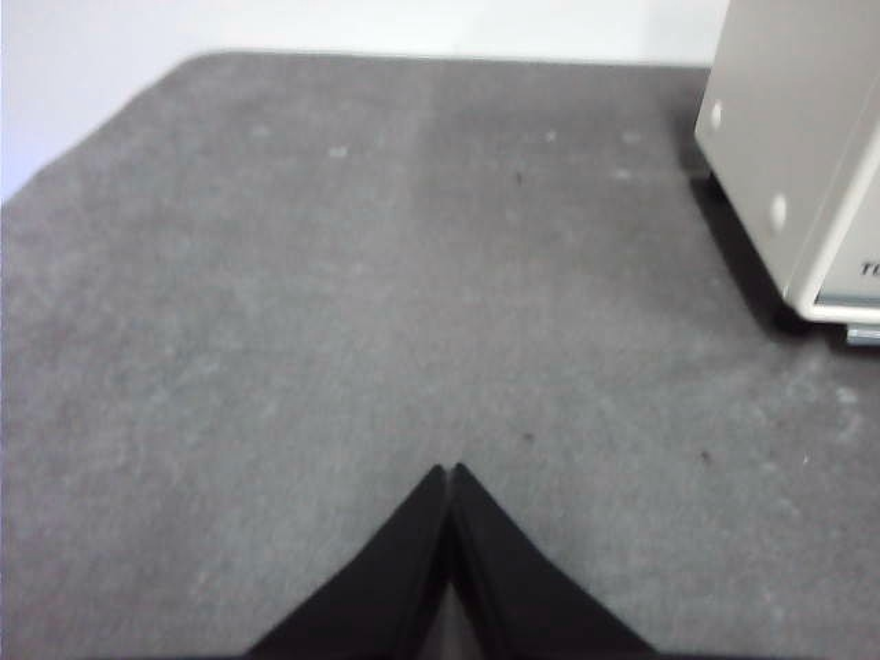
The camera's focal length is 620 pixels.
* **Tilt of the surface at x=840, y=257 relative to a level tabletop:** 88°
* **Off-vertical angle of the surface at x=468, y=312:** 90°
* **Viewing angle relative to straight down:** 51°
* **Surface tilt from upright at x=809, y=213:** 0°
